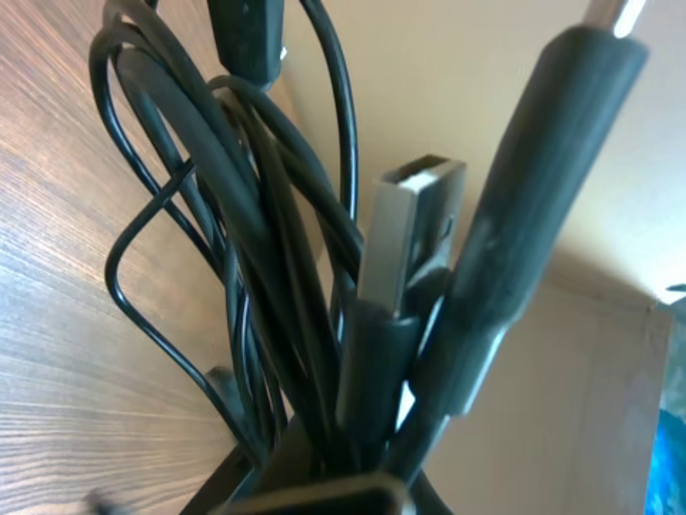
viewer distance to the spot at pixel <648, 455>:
910 mm
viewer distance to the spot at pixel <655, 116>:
538 mm
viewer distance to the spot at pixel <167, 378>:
635 mm
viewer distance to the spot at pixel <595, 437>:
932 mm
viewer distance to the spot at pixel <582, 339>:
1000 mm
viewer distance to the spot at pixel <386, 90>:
651 mm
